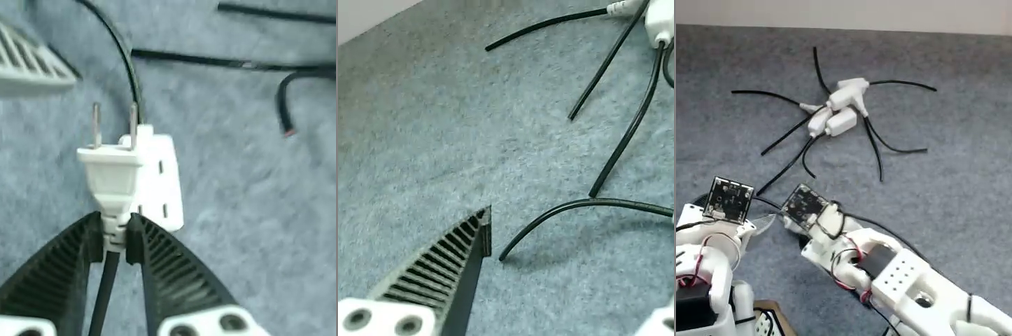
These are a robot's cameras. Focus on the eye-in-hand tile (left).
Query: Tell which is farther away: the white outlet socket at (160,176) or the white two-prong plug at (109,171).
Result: the white outlet socket
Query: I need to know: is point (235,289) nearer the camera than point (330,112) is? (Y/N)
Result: Y
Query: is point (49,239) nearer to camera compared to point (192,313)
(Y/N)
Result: N
